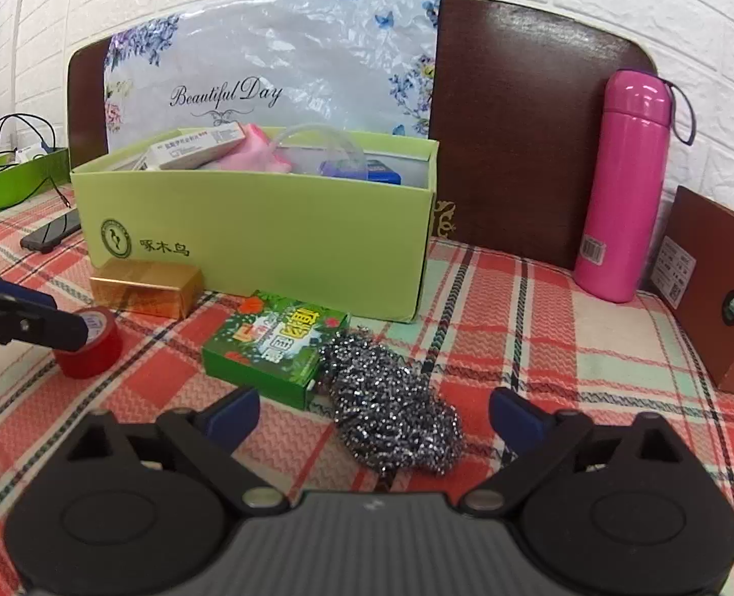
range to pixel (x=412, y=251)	206 millimetres.
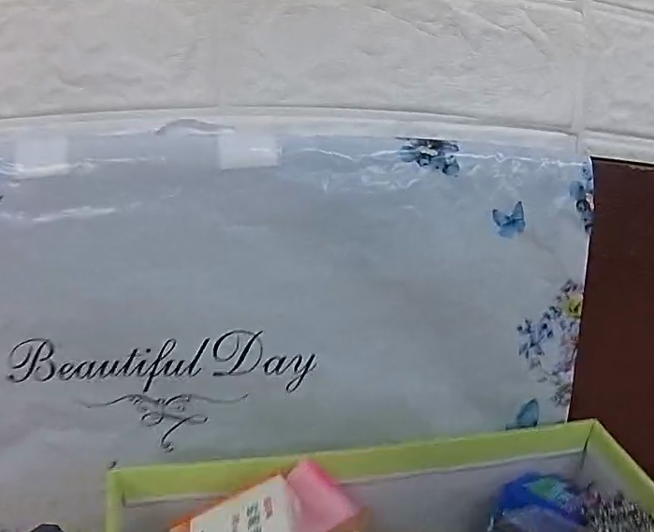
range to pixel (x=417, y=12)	355 millimetres.
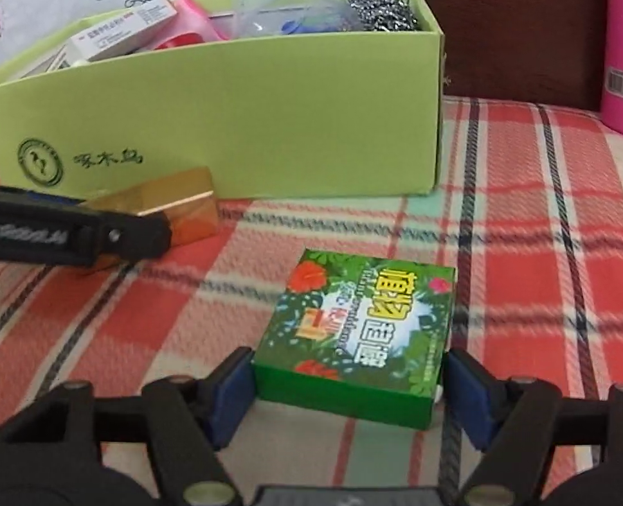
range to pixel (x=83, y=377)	171 millimetres.
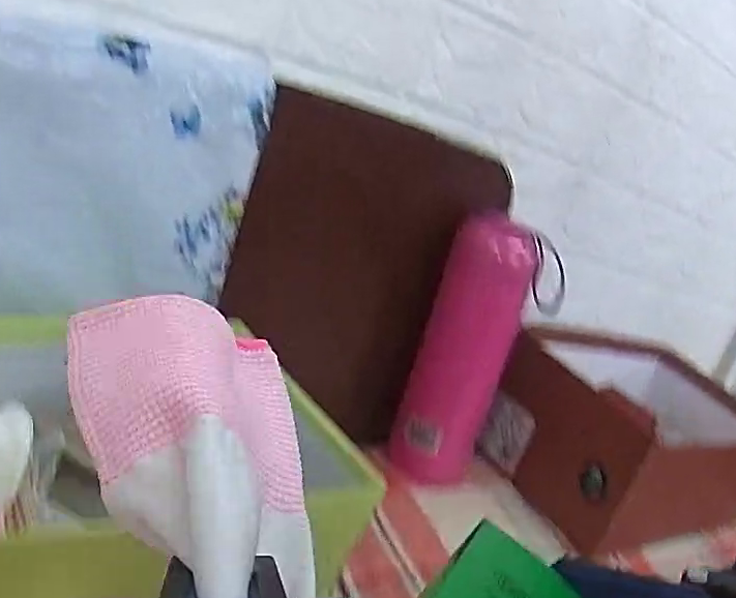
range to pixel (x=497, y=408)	625 millimetres.
